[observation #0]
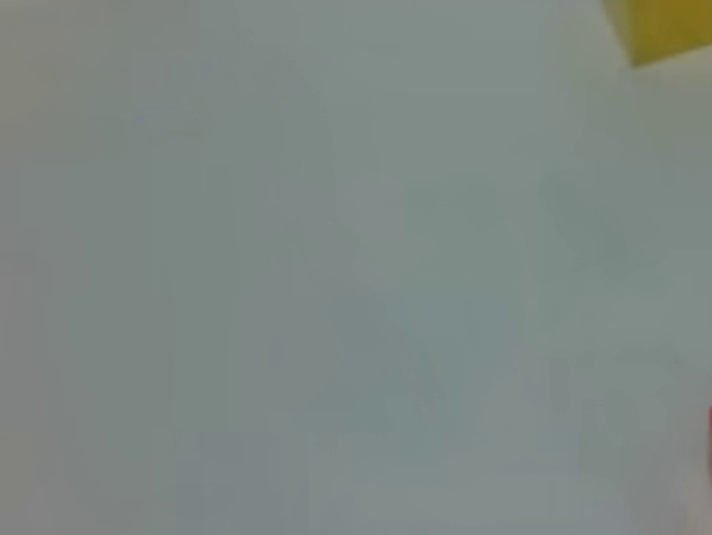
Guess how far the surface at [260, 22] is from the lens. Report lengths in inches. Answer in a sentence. The surface at [260, 22] sits about 19.0 inches away.
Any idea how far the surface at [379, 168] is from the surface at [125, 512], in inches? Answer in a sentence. It's about 5.5 inches.
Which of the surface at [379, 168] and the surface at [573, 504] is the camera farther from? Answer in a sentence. The surface at [379, 168], it's more distant.
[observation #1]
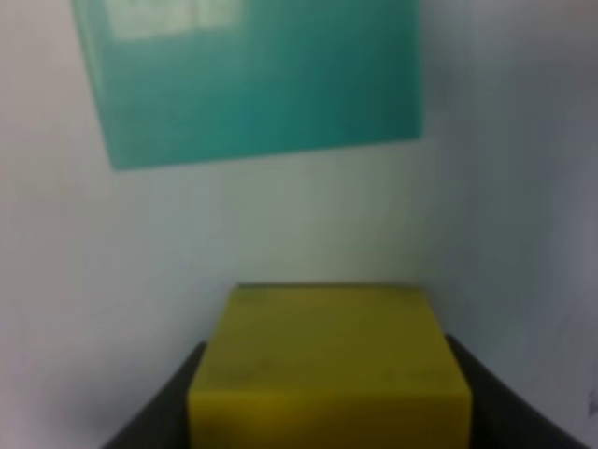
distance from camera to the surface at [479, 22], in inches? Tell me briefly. Roughly 4.6 inches.
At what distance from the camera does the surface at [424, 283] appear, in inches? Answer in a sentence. That's 5.4 inches.
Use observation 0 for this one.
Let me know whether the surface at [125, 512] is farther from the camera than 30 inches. no
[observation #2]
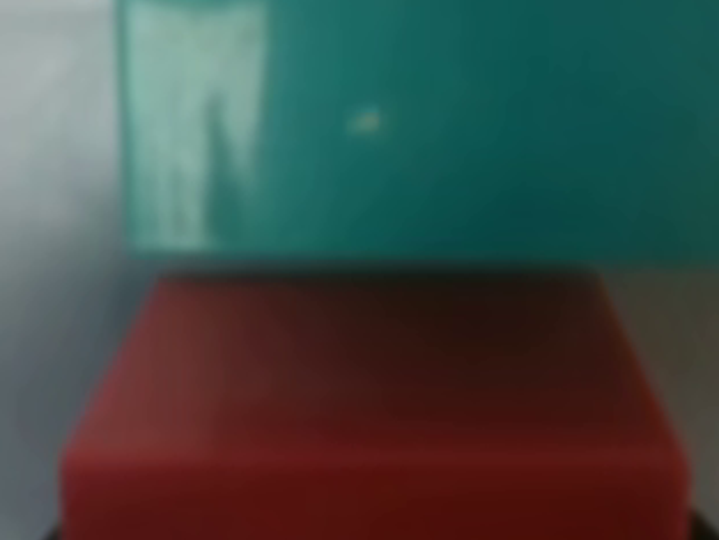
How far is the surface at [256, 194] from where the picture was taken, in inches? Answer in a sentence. It's about 3.6 inches away.
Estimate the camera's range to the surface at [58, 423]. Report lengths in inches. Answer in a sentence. The surface at [58, 423] sits about 5.5 inches away.
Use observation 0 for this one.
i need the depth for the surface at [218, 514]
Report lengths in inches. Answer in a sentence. The surface at [218, 514] sits about 14.4 inches away.
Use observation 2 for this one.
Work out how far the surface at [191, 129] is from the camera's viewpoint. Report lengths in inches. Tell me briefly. Roughly 3.5 inches from the viewpoint.
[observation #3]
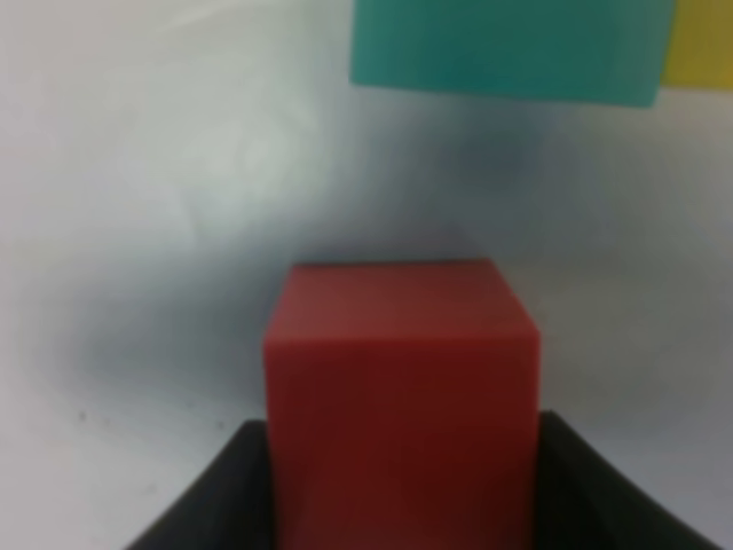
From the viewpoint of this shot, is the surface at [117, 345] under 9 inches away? yes
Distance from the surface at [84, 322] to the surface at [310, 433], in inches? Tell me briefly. About 2.5 inches.
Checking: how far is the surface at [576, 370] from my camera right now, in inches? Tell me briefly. 6.1 inches or so.
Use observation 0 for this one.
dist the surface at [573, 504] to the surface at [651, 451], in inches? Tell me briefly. Estimated: 1.0 inches.
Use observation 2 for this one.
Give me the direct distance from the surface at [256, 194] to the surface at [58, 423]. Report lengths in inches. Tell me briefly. About 2.3 inches.
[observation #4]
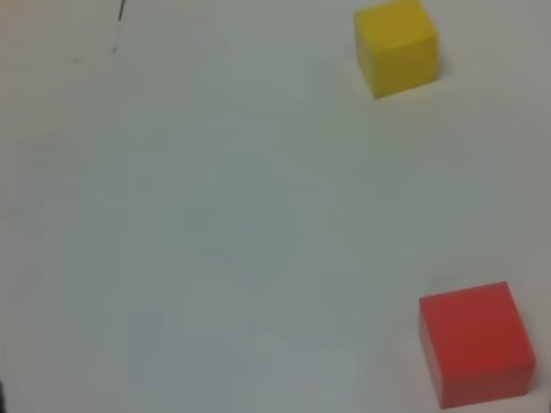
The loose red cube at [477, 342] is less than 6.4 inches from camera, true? no
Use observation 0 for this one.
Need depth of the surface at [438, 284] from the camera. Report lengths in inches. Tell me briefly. 15.7 inches from the camera.
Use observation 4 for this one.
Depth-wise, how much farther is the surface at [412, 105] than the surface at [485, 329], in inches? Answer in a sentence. The surface at [412, 105] sits 4.8 inches further back.
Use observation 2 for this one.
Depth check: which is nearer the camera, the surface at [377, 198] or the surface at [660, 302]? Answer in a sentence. The surface at [377, 198] is the nearer one.
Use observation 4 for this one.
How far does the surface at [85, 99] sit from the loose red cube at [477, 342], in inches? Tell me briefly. Estimated: 11.4 inches.
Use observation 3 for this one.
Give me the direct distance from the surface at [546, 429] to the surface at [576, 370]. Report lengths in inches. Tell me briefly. About 1.4 inches apart.
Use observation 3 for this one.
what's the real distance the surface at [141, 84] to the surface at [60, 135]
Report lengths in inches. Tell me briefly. Close to 0.8 inches.
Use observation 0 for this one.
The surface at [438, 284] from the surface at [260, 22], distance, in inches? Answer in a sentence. I'd say 5.6 inches.
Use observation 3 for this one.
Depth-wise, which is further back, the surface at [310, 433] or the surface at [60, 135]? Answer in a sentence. I think the surface at [60, 135].
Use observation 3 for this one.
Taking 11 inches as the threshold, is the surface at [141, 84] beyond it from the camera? no
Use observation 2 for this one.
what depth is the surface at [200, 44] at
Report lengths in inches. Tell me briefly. 3.5 inches, roughly.
